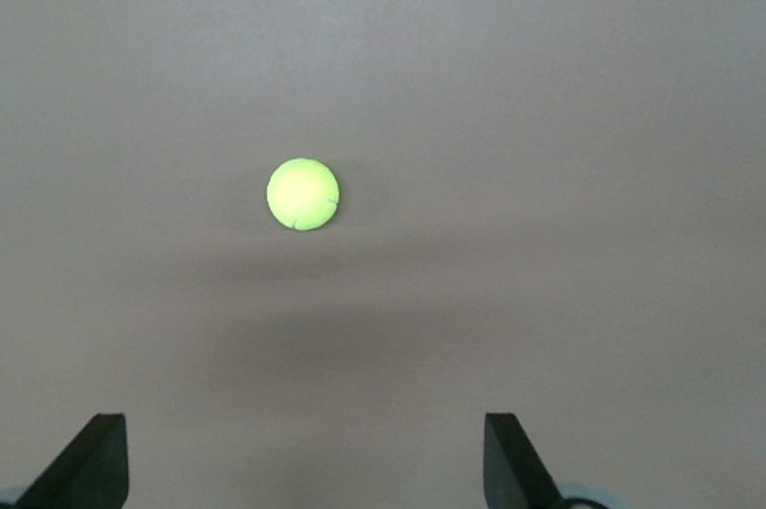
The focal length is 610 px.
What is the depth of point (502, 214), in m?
0.60
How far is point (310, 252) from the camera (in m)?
0.60
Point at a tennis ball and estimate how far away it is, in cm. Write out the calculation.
Position in the image: (305, 194)
Edge pixels: (266, 194), (340, 194)
Apparent size = 340 - 266 = 74 px
True size ≈ 6.7 cm
Depth = focal length * true size / apparent size = 610 * 6.7 / 74 = 55.2 cm
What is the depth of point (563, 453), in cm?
62.9
